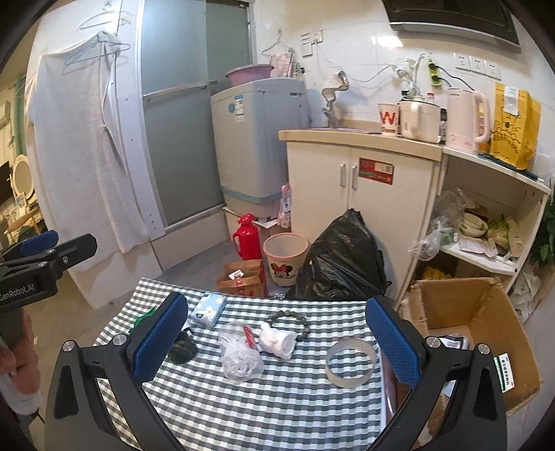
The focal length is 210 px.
From the viewpoint, the point at (255, 277) is farther than the point at (258, 364) by approximately 61.5 centimetres.
Seen from the camera, the point at (271, 278) lies at a depth of 123.2 centimetres.
Straight-line distance, the point at (255, 277) to the point at (250, 188): 52.0 centimetres.
In the real scene, the point at (197, 276) and the point at (258, 364) are separated by 113.7 centimetres, point to point.
Between the point at (344, 374) and the point at (271, 278), the distance is 96.8 centimetres.
